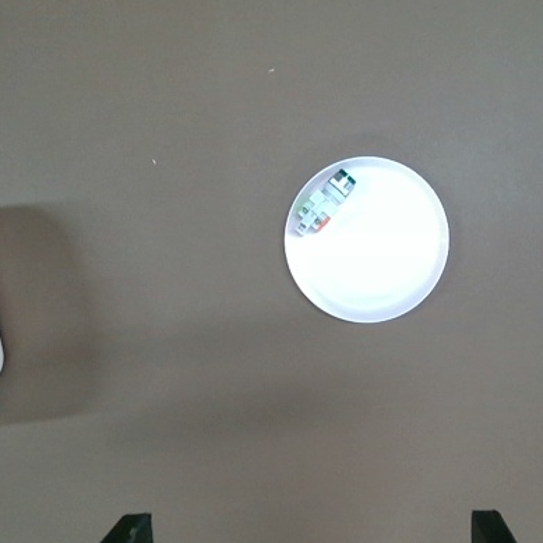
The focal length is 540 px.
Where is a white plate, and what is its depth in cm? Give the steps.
Pixel: (374, 264)
Opposite edges: (367, 157), (367, 321)
Span in pixels = 321 - 157 = 164 px
Physical span ~ 18.5 cm
Distance = focal length * physical span / span in pixels = 540 * 18.5 / 164 = 60.9 cm
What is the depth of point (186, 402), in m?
0.657
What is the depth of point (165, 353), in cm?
64.8
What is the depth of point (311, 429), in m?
0.660
